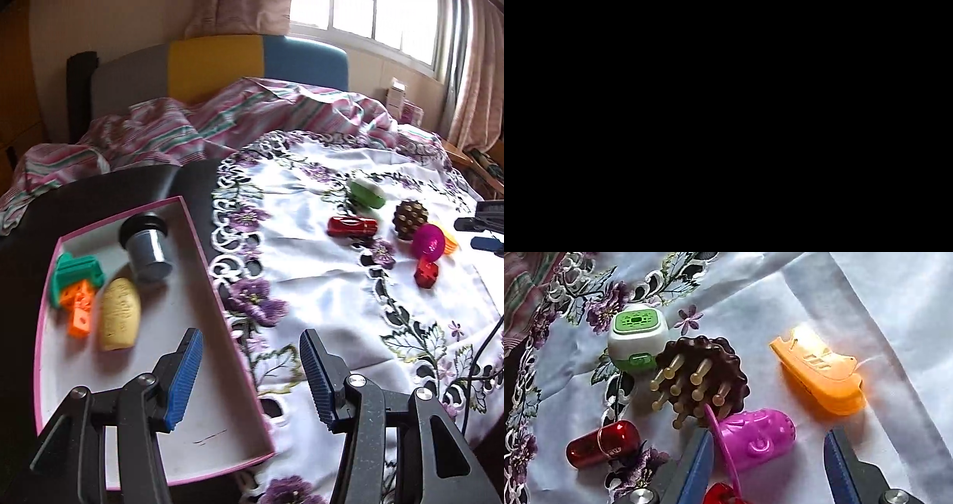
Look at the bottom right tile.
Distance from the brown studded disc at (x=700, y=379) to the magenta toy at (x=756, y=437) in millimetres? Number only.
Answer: 44
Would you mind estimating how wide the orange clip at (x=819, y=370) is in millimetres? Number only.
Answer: 28
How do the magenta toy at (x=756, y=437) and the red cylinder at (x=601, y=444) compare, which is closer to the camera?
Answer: magenta toy
